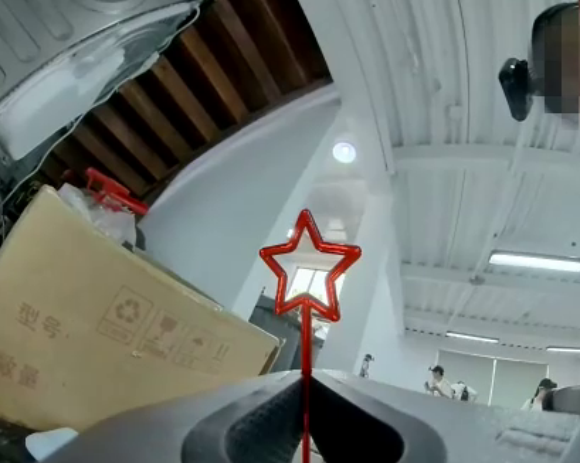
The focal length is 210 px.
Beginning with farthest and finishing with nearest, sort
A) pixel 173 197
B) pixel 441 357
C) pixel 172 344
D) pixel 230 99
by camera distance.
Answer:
1. pixel 441 357
2. pixel 173 197
3. pixel 230 99
4. pixel 172 344

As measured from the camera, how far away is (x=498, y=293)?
242.8cm

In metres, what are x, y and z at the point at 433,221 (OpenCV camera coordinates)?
(1.617, -0.154, 2.145)

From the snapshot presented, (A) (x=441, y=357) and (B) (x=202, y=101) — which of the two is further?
(A) (x=441, y=357)

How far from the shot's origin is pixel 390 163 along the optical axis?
1634mm

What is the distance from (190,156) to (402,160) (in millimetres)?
1720

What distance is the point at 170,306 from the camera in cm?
27.4

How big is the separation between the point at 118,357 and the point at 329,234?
5.40m

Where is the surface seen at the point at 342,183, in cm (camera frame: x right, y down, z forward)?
(109.6, -104.0, 445.5)

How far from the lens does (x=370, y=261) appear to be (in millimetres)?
1495

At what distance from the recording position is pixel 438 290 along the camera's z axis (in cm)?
308.8

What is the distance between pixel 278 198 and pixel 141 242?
83.3cm

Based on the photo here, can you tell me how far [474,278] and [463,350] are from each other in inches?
153.10

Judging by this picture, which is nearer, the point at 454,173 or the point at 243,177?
the point at 243,177

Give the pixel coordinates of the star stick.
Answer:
[308,281]

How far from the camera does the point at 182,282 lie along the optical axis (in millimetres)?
807

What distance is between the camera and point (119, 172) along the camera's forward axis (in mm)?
1608

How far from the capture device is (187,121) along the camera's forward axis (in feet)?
4.95
